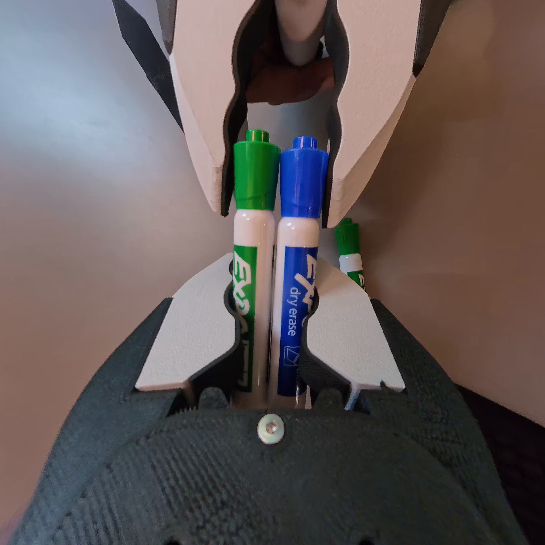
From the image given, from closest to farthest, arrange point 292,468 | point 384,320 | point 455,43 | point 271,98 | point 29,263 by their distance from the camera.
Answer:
point 292,468, point 384,320, point 271,98, point 455,43, point 29,263

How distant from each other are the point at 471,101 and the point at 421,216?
0.314 ft

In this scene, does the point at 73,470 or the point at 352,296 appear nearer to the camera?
the point at 73,470

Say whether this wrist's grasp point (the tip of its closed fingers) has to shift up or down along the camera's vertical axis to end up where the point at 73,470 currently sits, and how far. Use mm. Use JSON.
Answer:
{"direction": "down", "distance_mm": 49}

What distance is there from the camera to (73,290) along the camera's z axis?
0.203m

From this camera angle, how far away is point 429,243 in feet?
0.621

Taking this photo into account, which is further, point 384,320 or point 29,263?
point 29,263

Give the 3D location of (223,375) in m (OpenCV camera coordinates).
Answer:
(-0.015, 0.032, 0.071)

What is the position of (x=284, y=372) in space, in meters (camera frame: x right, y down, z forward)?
(0.005, 0.041, 0.095)

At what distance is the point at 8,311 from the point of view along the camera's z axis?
20.7cm

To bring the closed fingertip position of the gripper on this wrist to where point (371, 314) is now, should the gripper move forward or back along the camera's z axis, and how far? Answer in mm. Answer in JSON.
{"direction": "back", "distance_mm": 59}

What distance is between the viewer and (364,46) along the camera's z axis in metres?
0.074

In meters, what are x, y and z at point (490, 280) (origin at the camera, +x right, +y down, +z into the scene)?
(0.180, 0.006, 0.189)

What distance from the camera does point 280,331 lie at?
3.63 inches

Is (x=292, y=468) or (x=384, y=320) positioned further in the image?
(x=384, y=320)

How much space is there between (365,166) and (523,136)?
203mm

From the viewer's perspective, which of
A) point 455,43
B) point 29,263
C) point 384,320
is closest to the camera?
point 384,320

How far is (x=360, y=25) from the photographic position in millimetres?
73

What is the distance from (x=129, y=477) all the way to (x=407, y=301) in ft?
0.677

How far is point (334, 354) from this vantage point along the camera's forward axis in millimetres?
71

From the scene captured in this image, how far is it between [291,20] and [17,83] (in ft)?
0.819

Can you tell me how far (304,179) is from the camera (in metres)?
0.080

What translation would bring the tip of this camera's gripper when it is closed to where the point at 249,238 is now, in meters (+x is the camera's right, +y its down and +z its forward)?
(-0.008, -0.004, -0.059)

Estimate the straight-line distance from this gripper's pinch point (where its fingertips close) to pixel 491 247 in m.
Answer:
0.185

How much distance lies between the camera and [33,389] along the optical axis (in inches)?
8.28

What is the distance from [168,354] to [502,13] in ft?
1.065

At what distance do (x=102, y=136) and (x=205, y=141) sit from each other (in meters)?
0.177
